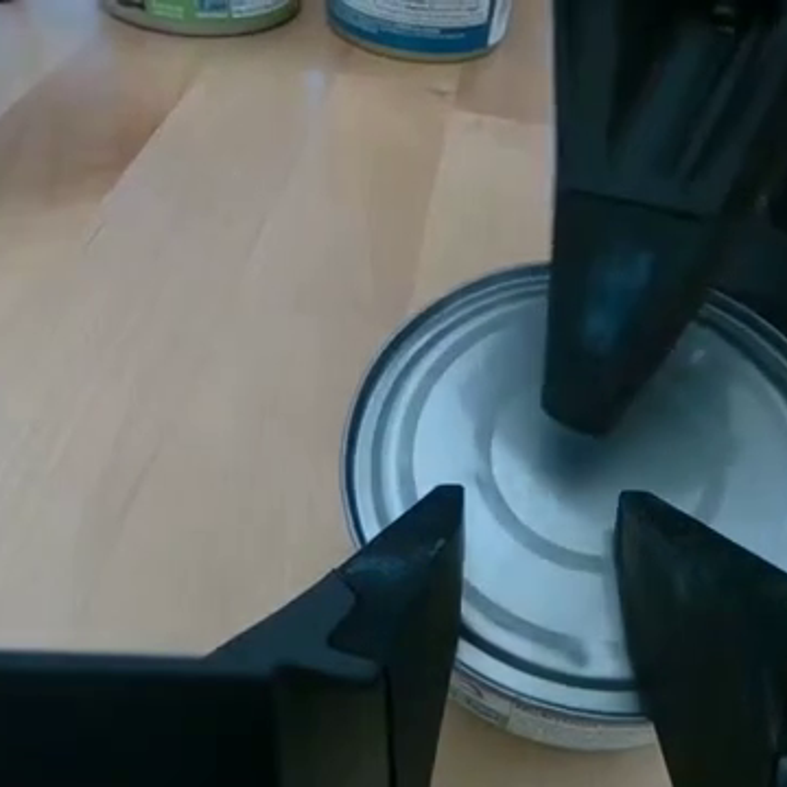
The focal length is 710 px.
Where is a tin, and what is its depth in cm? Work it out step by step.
Location: (444, 31)
Endpoints: (337, 30), (506, 30)
Apparent size = 506 - 337 = 169 px
Real size ≈ 6.6 cm
Distance from the camera = focal length * real size / apparent size = 710 * 6.6 / 169 = 27.7 cm
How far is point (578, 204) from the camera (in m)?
0.109
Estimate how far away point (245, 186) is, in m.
0.203
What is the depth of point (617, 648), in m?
0.100
